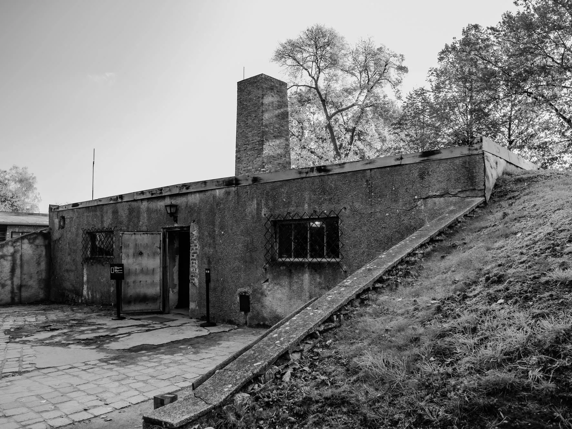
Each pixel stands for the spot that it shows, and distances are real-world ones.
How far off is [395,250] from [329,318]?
1.57 m

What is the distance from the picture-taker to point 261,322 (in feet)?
26.3

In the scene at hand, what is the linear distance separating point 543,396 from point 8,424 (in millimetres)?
4276

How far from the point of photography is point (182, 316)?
9802 mm

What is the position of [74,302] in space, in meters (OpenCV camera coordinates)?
(-6.79, 2.84, 13.34)

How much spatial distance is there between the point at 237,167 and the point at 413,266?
694 cm

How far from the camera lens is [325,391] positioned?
277 cm

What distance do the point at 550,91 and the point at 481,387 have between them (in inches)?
795

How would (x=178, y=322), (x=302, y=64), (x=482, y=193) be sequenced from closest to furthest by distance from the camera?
(x=482, y=193), (x=178, y=322), (x=302, y=64)

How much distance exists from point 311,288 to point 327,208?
4.73 feet

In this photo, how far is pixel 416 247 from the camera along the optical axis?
4770mm

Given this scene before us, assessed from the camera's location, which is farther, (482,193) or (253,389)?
(482,193)

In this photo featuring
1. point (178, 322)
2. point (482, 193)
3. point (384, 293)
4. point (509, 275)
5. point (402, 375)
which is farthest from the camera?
point (178, 322)

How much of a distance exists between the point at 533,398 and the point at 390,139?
2537 centimetres

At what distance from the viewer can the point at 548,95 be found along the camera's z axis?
17995 mm

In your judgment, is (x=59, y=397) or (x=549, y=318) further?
(x=59, y=397)

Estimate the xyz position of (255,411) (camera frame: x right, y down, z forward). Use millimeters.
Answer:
(-205, 1342, 2796)

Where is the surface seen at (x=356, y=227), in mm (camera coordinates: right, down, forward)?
(1169, 206, 6702)

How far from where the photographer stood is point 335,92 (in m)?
27.0

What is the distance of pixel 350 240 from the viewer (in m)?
6.75

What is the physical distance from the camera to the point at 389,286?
4.26 metres

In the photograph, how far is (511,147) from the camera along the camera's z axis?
20.6 meters

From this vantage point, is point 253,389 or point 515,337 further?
point 253,389
